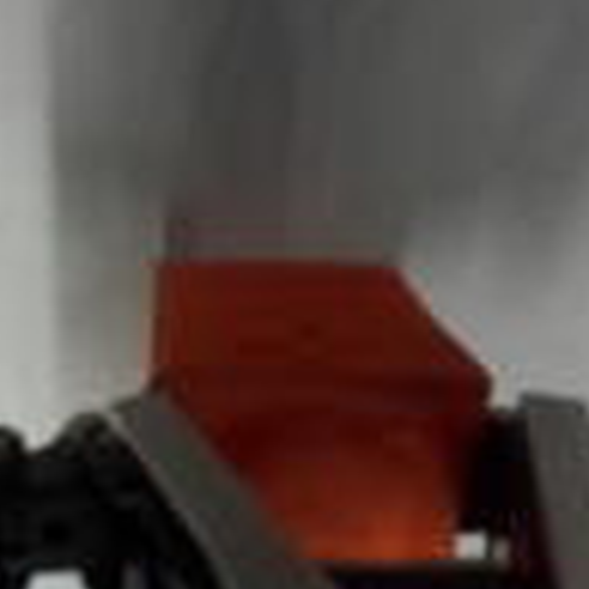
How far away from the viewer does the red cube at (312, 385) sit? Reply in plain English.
From where the picture was taken, the red cube at (312, 385) is about 12.4 cm away.

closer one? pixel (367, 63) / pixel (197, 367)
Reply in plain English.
Of pixel (197, 367) and pixel (367, 63), the one nearer the lens is pixel (197, 367).

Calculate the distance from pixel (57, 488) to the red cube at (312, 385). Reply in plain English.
The estimated distance from the red cube at (312, 385) to pixel (57, 488) is 4.5 cm.

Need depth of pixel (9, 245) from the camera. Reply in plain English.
The camera sees pixel (9, 245) at a depth of 18.5 cm.

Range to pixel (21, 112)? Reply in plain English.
Pixel (21, 112) is at a depth of 17.4 cm.

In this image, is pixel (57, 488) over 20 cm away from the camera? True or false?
False.

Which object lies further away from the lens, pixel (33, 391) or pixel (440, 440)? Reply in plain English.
Given pixel (33, 391) and pixel (440, 440), the farther one from the lens is pixel (33, 391).

